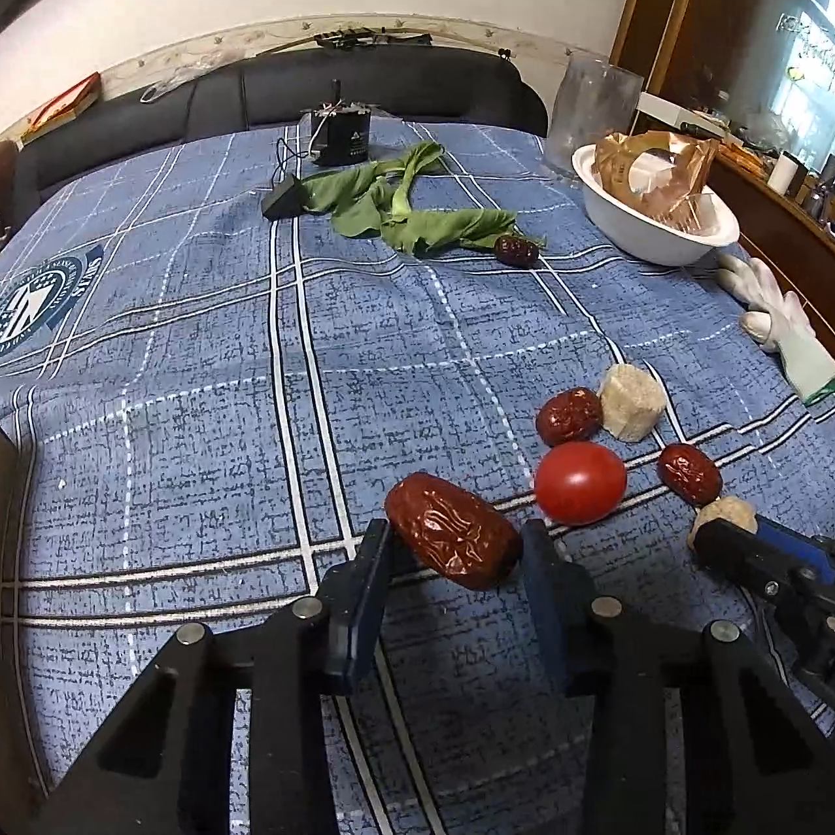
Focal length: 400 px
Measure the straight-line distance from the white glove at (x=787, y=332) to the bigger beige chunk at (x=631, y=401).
Around 20 cm.
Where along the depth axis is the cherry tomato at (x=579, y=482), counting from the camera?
Around 12 cm.
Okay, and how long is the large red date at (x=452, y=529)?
Around 4 cm.
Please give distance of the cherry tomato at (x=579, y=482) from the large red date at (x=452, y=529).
Around 4 cm.
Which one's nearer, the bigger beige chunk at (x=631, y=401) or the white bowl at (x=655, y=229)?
The bigger beige chunk.
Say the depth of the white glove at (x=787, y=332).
Around 22 cm.
